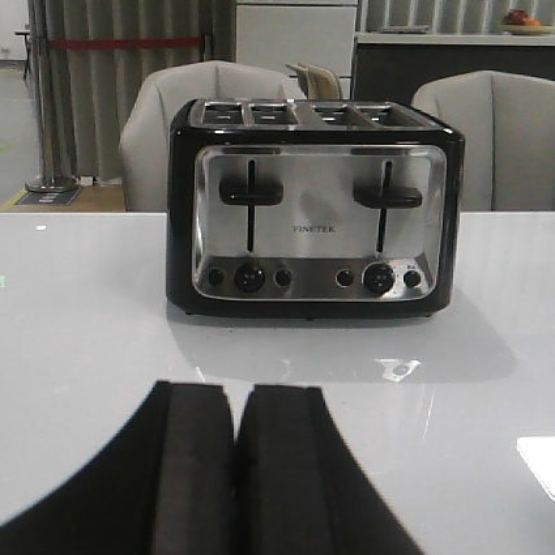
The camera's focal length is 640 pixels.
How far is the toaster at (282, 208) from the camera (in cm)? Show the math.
True size: about 25.0 cm
Edge pixels: (167, 206), (457, 212)
Size in pixels = sqrt((457 - 167)^2 + (212 - 206)^2) = 290 px
Distance = focal length * true size / size in pixels = 640 * 25.0 / 290 = 55.2 cm
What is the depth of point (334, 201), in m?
0.546
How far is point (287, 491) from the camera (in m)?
0.085
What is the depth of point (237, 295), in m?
0.567
